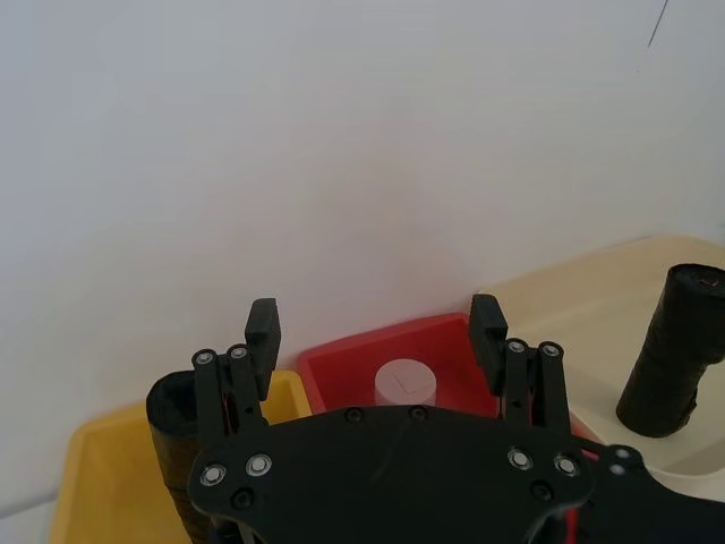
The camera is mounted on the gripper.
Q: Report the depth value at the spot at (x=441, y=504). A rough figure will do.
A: 9 centimetres
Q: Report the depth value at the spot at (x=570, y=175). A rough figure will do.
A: 46 centimetres
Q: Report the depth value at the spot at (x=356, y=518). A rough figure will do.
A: 9 centimetres
